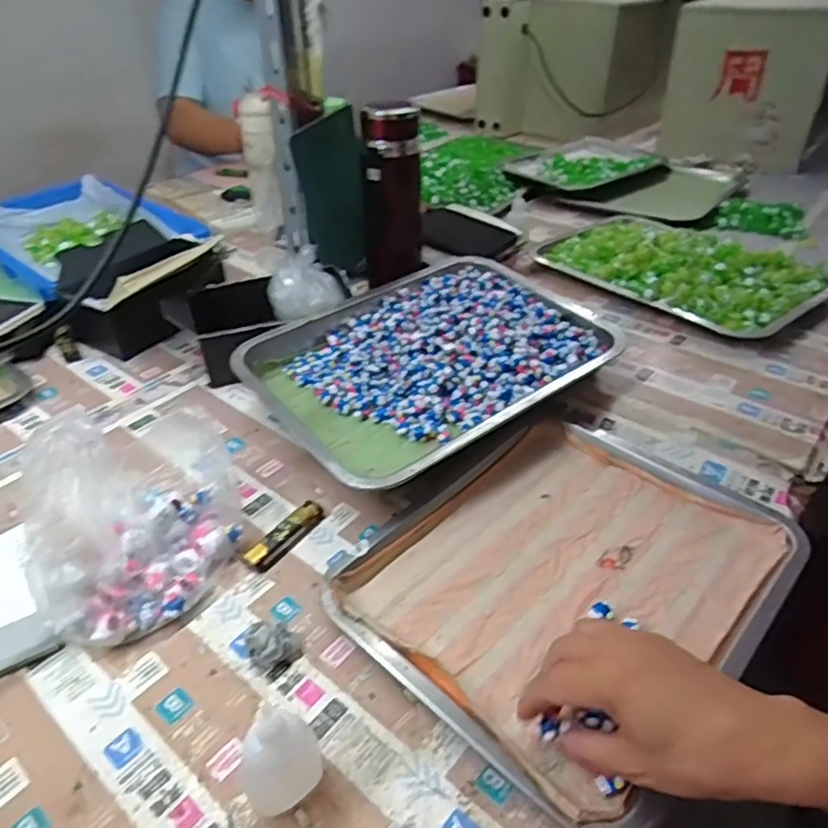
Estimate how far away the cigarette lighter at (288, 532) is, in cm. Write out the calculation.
Edges: (249, 566), (321, 506)
Real span ~ 7.8 cm
Apparent span = sqrt((321 - 249)**2 + (566 - 506)**2) = 94 px
Focal length ~ 630 px
Distance from the camera = focal length * real span / apparent span = 630 * 7.8 / 94 = 52.3 cm
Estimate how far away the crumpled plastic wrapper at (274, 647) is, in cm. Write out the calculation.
Edges: (245, 645), (303, 645)
Real span ~ 4.0 cm
Apparent span = 303 - 245 = 58 px
Distance from the camera = focal length * real span / apparent span = 630 * 4.0 / 58 = 43.4 cm
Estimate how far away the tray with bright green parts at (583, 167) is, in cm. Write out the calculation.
Edges: (503, 169), (664, 163)
Real span ~ 27.4 cm
Apparent span = sqrt((664 - 503)**2 + (169 - 163)**2) = 161 px
Distance from the camera = focal length * real span / apparent span = 630 * 27.4 / 161 = 107.2 cm
